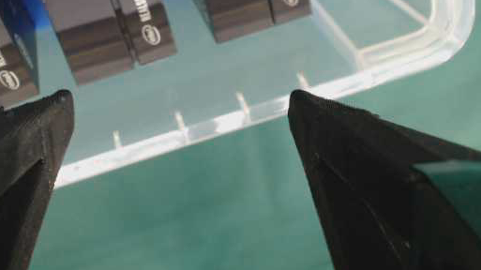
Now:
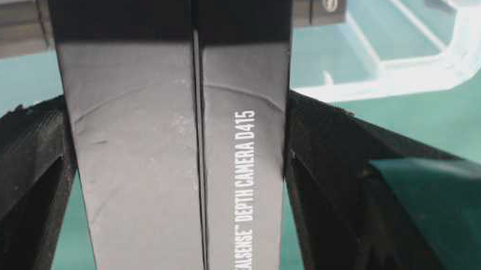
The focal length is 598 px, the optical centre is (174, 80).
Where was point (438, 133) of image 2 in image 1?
[451, 102]
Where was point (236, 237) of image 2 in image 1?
out of view
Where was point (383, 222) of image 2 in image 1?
on the gripper
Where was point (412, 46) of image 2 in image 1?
[391, 25]
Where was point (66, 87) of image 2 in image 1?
moved
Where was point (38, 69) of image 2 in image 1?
out of view
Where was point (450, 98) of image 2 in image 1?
[456, 64]
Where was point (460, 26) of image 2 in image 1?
out of view
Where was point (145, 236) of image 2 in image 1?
out of view
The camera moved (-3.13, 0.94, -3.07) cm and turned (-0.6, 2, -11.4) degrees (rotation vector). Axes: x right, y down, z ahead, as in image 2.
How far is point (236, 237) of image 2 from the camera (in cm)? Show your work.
Same point in image 1: out of view, so can't triangulate
Estimated depth ≈ 16.1 cm
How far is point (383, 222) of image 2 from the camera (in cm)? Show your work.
Same point in image 1: it moves with the camera, so can't triangulate
Estimated depth ≈ 9.3 cm
